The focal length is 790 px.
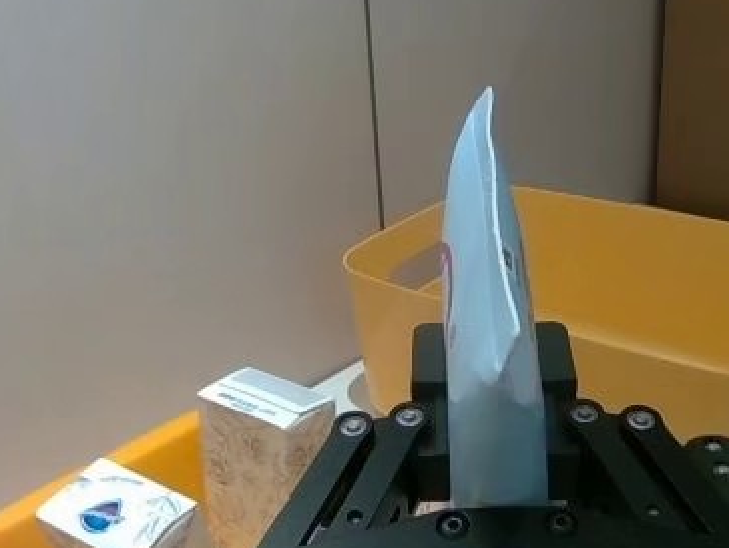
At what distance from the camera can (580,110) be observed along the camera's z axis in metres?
0.79

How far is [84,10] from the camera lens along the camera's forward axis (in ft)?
1.38

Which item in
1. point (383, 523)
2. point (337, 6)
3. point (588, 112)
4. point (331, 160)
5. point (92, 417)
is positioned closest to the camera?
point (383, 523)

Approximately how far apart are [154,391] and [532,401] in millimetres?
408

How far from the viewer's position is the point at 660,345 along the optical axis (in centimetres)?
59.7

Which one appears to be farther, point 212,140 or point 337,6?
point 337,6

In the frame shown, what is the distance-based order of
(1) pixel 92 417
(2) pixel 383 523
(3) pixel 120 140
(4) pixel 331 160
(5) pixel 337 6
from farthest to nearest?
(4) pixel 331 160 > (5) pixel 337 6 > (1) pixel 92 417 > (3) pixel 120 140 > (2) pixel 383 523

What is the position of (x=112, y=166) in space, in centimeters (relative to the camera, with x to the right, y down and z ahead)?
(-14.0, -6.1, 45.6)

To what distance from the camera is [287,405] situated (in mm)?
398

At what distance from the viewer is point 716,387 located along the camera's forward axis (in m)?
0.37

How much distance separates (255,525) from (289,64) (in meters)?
0.28

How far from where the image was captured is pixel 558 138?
0.77m

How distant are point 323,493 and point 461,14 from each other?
1.767 ft

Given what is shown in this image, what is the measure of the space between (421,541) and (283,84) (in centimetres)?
42.6

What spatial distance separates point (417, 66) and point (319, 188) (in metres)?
0.13

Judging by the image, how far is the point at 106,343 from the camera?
1.594ft

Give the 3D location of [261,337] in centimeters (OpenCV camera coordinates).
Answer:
(-7.0, 4.3, 57.0)

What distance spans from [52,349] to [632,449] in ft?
1.26

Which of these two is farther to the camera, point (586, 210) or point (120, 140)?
point (586, 210)

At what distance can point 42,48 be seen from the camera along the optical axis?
412mm

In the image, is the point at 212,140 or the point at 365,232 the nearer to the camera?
the point at 212,140

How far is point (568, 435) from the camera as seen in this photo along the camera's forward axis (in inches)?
6.19

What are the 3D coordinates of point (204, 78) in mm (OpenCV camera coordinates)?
(-96, -118, 480)
